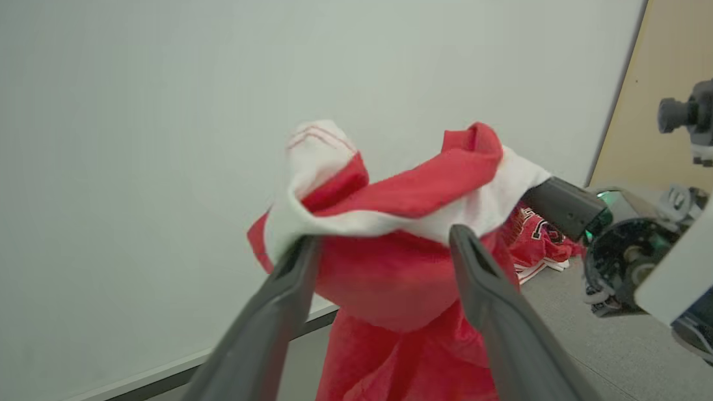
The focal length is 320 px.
Q1. Estimate the real-world distance between pixel x=505, y=195 and pixel x=80, y=118. I need it in mm.
A1. 571 mm.

Q2. Estimate depth: pixel x=80, y=118. I need it in mm.
A2. 465 mm.

Q3. Now determine: pixel x=560, y=269 or pixel x=704, y=19, which is farther from the camera?
A3. Pixel x=704, y=19.

Q4. Say whether pixel x=505, y=195 sits closer to the lens than pixel x=624, y=7 does. Answer yes or no.
A4. Yes.

Q5. Hey, which is nearer the camera, pixel x=516, y=40 or pixel x=270, y=334?
A5. Pixel x=270, y=334.

